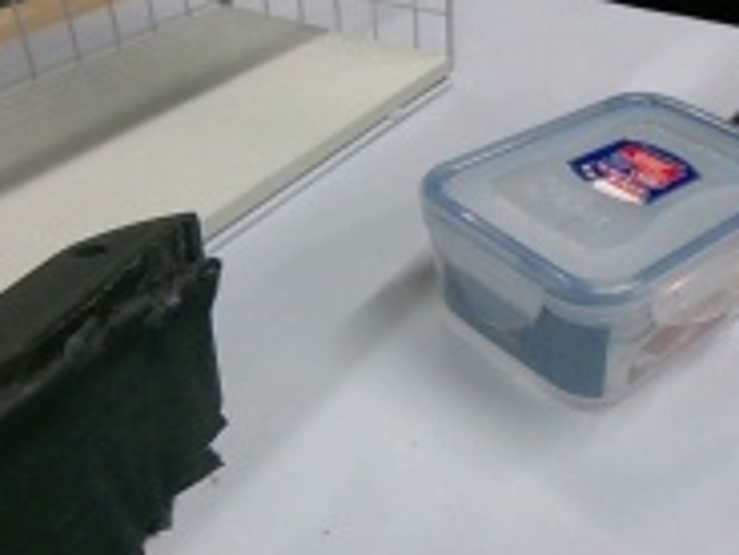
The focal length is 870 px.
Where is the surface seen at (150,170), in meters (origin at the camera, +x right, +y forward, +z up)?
(-0.085, 0.373, 0.043)

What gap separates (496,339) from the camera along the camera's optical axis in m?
0.280

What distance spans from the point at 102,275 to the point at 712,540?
192 millimetres

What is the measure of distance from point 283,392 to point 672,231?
130 mm

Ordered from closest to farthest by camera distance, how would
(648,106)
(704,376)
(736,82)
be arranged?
(704,376) → (648,106) → (736,82)

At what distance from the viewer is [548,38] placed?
512 millimetres

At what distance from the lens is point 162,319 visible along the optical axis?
9.0 cm

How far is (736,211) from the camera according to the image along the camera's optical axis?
25.8 centimetres

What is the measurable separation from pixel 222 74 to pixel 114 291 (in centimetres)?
38.4

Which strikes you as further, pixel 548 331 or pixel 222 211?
pixel 222 211

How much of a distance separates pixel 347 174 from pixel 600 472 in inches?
7.67

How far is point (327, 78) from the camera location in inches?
17.40

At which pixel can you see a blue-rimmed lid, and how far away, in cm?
[620, 239], 25.0 cm

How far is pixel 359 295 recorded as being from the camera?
0.322 meters

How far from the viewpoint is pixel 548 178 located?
280 millimetres

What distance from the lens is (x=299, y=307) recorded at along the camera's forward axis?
319 mm

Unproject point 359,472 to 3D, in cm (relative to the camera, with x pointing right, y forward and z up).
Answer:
(-0.2, 25.5, -5.5)

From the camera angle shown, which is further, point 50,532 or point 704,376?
point 704,376
